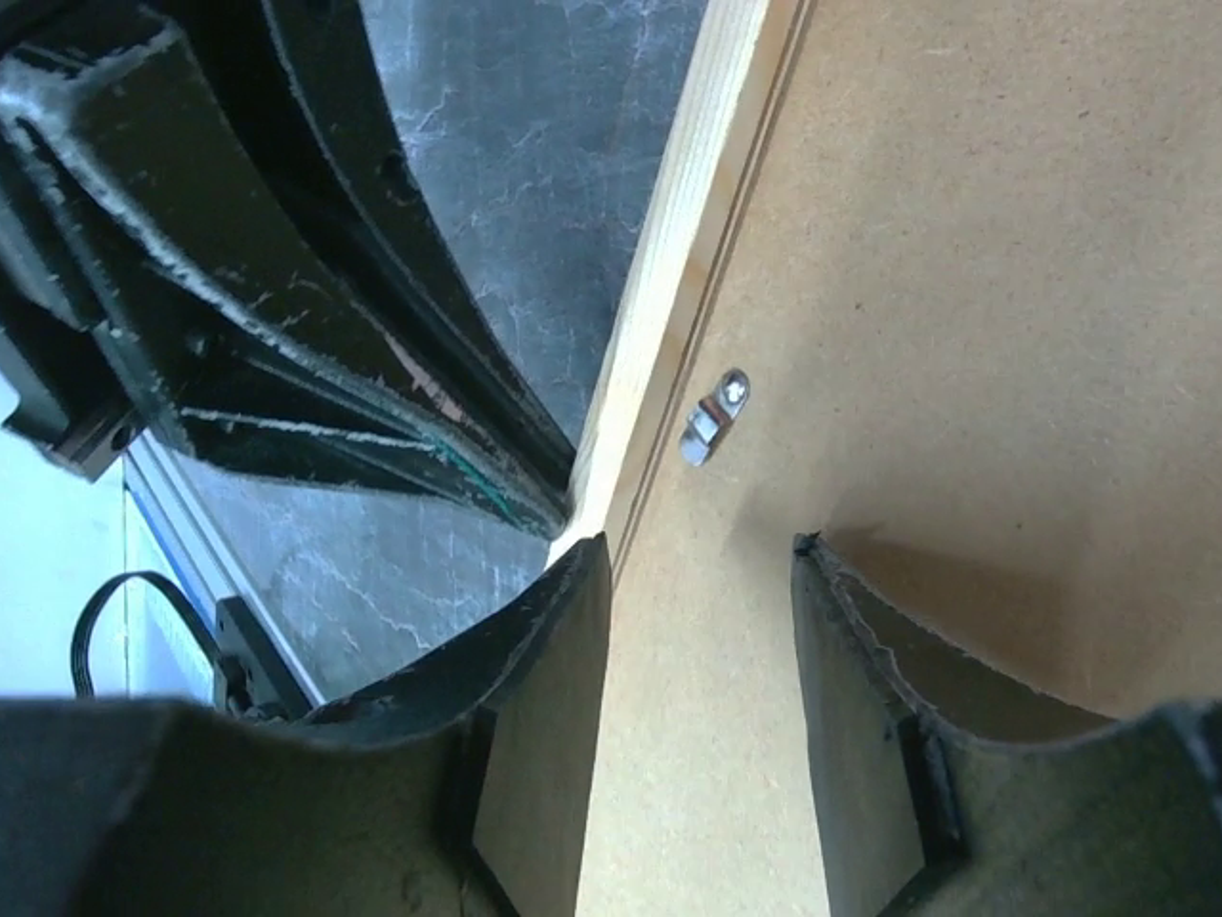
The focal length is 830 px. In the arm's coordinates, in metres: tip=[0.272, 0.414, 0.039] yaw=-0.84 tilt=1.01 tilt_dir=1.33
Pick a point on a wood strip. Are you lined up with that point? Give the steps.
Wood strip: at (692, 176)
Where the gripper would land if lowered vertically: (769, 537)
Error right in the image: about -0.009 m
Error up in the image: about 0.068 m
Image right, in the arm's axes = (cos(yaw), sin(yaw)) = (cos(-0.84), sin(-0.84)) = (0.667, -0.745)
Image up, in the arm's axes = (-sin(yaw), cos(yaw)) = (0.745, 0.667)
Move = error right * image right + error up * image up = -0.009 * (0.667, -0.745) + 0.068 * (0.745, 0.667) = (0.045, 0.052) m
New position = tip + move = (0.272, 0.414) + (0.045, 0.052) = (0.317, 0.466) m
Distance to move = sqrt(0.045^2 + 0.052^2) = 0.069 m
Lined up (within 0.02 m)? 0.069 >= 0.02, so no
